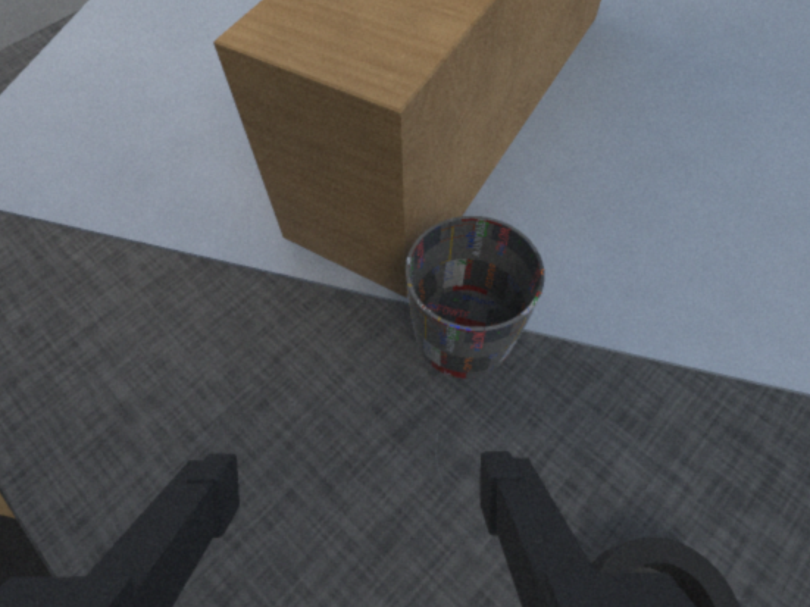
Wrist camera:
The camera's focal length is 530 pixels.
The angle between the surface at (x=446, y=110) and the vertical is 0 deg.
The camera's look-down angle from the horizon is 60 deg.
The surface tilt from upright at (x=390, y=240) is 0 deg.
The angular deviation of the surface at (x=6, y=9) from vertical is 0 deg.
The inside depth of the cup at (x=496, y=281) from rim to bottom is 5.0 cm.
